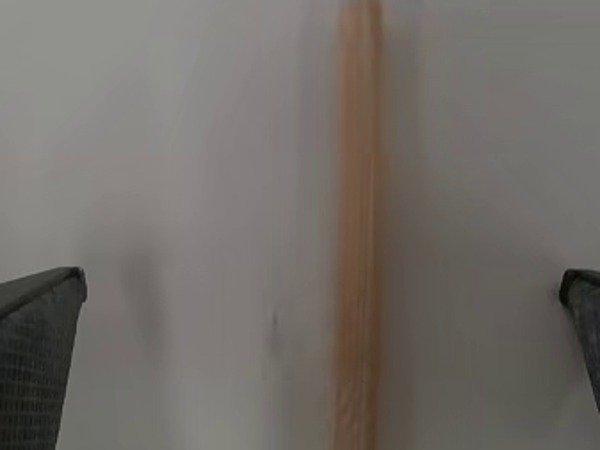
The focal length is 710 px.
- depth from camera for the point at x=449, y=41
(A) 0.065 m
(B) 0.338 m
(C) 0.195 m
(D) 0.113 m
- D
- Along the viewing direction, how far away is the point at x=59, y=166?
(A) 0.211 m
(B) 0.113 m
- B
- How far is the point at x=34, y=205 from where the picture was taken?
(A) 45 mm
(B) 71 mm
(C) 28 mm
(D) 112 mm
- D
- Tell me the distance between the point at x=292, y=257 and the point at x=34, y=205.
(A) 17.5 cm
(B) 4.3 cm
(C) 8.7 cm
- B
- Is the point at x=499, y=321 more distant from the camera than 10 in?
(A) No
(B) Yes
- A
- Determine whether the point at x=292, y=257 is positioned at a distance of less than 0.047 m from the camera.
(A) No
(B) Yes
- A
